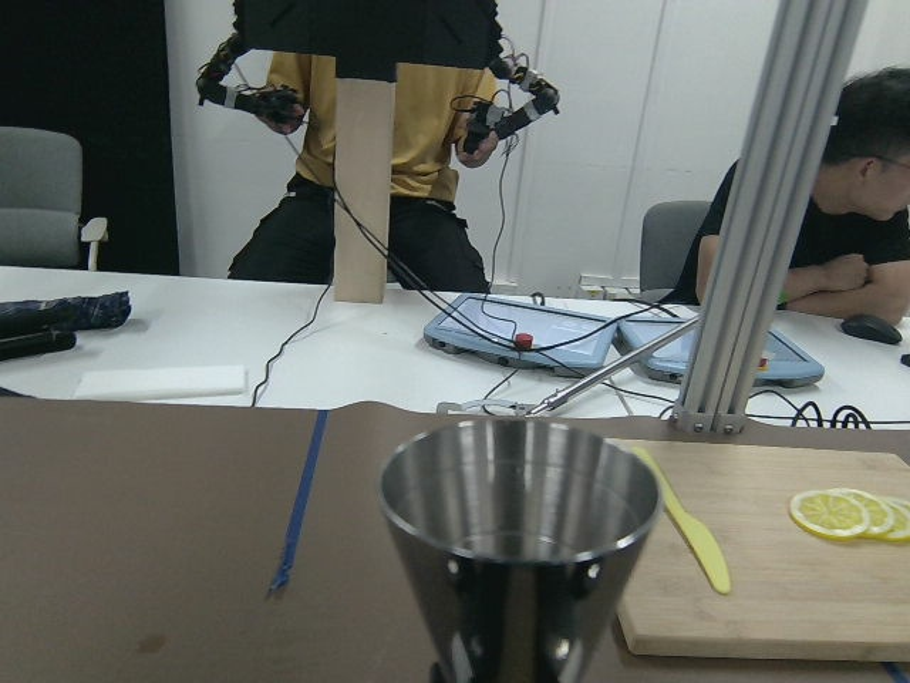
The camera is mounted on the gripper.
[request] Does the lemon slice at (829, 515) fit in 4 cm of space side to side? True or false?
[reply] False
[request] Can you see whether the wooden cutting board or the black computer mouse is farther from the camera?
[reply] My answer is the black computer mouse.
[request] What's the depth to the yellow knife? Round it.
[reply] Its depth is about 50 cm.
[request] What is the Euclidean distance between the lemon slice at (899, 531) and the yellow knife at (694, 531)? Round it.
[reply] ~17 cm
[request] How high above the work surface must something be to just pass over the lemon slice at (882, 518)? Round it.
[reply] Its top is 3 cm up.
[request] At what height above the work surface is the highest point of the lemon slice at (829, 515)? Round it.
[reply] Its top is 3 cm up.
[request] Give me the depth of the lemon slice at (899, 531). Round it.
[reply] Maybe 52 cm.
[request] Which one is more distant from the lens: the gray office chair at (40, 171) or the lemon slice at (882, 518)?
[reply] Probably the gray office chair.
